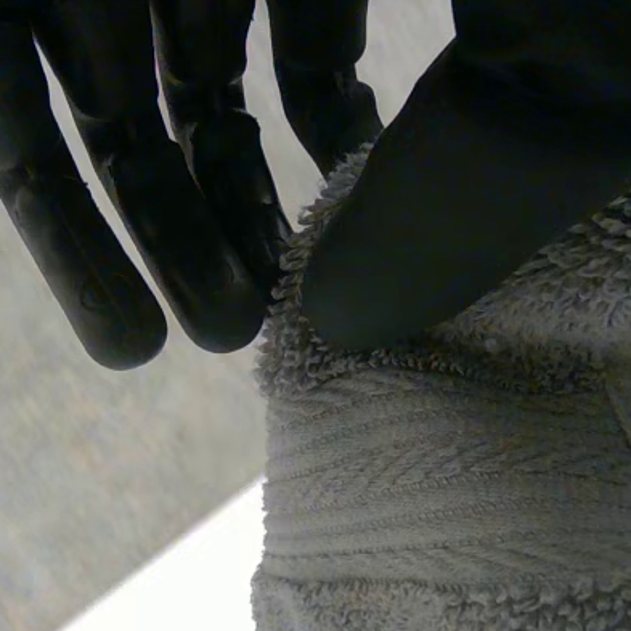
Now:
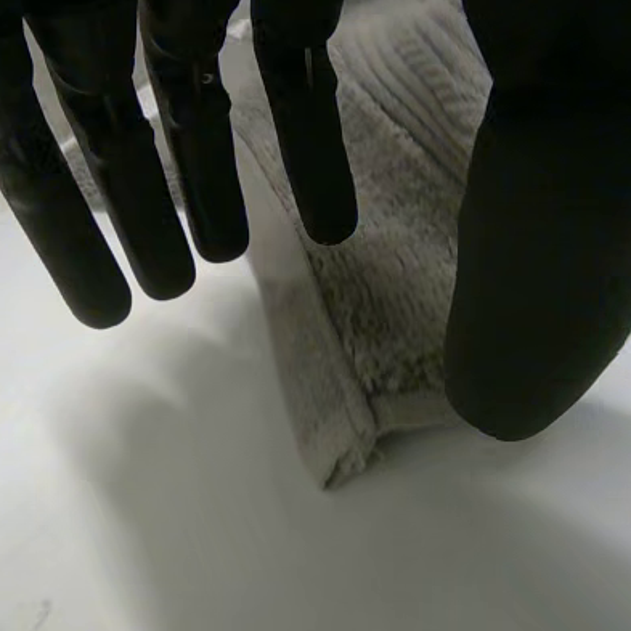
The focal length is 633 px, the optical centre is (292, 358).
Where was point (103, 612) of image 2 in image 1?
out of view
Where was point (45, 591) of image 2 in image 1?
out of view
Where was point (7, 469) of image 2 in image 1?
out of view
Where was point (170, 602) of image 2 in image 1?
out of view
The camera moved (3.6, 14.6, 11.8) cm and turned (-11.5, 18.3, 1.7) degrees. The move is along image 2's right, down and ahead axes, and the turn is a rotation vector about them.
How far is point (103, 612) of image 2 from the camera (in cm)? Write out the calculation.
Same point in image 1: out of view, so can't triangulate
Depth ~ 12.4 cm
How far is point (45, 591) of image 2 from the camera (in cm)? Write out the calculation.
Same point in image 1: out of view, so can't triangulate
Depth ~ 13.6 cm
